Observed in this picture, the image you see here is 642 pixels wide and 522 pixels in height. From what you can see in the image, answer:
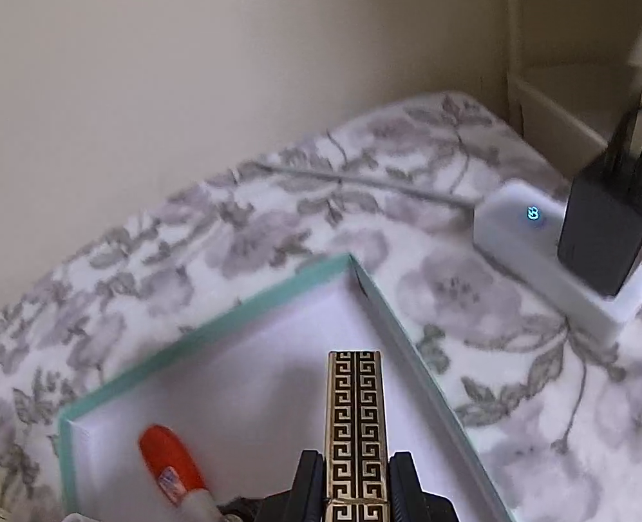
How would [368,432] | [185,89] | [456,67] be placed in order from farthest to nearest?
[456,67]
[185,89]
[368,432]

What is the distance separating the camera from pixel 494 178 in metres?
0.292

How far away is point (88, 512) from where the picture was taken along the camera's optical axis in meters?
0.187

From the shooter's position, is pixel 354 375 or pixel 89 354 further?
pixel 89 354

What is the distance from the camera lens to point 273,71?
1.198 ft

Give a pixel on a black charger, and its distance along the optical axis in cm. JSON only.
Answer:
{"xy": [602, 240], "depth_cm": 15.2}

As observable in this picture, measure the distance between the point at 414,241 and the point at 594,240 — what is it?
126mm

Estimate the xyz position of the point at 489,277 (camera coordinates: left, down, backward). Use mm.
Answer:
(-104, 7, -231)

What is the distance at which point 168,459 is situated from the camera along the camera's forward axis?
0.606ft

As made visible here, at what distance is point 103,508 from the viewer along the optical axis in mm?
195

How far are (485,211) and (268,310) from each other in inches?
5.79

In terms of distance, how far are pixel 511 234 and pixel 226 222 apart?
0.226 metres

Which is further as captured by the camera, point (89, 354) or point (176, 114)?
point (176, 114)

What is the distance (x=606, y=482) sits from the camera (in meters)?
0.134

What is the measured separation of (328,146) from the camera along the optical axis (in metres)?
0.373

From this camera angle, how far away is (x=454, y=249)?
9.96 inches

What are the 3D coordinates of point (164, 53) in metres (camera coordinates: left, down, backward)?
(0.148, -0.207, -0.322)

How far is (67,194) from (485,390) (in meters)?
0.435
